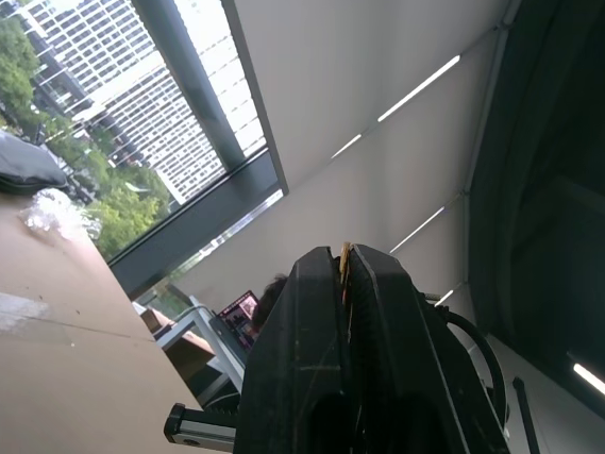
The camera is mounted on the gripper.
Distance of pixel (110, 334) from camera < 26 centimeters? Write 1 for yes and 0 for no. 0
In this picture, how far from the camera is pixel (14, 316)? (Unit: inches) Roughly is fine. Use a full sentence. The distance from the camera to pixel (14, 316) is 13 inches.
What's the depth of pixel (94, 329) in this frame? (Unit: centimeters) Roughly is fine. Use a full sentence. Pixel (94, 329) appears at a camera distance of 48 centimeters.
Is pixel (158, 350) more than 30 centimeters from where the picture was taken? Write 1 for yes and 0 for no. 1
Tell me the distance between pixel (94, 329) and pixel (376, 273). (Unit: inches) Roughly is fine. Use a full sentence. Pixel (94, 329) and pixel (376, 273) sit about 20 inches from each other.
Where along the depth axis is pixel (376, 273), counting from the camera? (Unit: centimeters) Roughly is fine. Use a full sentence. In this image, the depth of pixel (376, 273) is roughly 8 centimeters.
